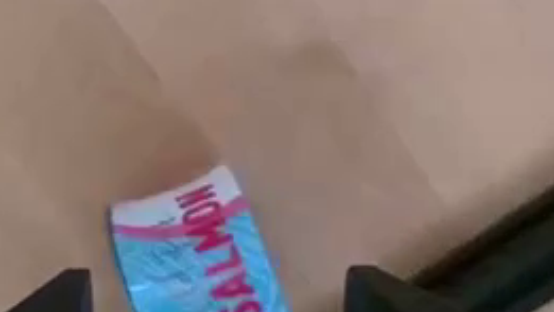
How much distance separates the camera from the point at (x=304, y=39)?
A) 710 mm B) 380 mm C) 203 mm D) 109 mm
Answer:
C
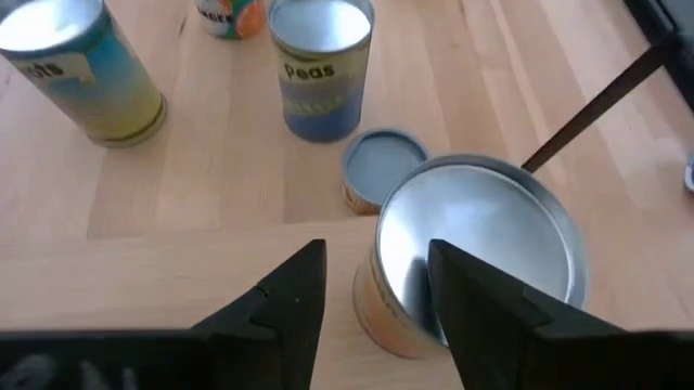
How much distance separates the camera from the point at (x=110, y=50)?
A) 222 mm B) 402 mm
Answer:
A
